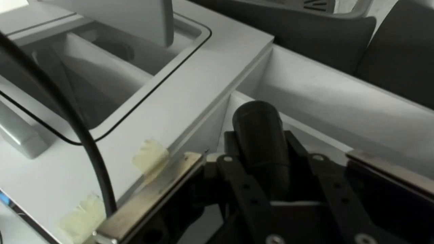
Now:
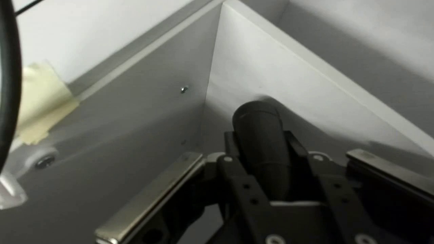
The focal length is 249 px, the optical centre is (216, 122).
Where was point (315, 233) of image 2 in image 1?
on the gripper
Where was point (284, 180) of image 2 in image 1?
on the gripper
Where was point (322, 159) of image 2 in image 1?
on the gripper
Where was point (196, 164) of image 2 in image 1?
on the gripper
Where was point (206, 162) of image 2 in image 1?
on the gripper
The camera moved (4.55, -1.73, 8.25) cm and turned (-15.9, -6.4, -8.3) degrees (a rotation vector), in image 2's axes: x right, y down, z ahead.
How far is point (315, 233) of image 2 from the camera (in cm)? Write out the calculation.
Match in image 1: it moves with the camera, so can't triangulate
Estimated depth ≈ 8.4 cm
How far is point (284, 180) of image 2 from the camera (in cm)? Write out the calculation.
Match in image 1: it moves with the camera, so can't triangulate
Estimated depth ≈ 12.6 cm
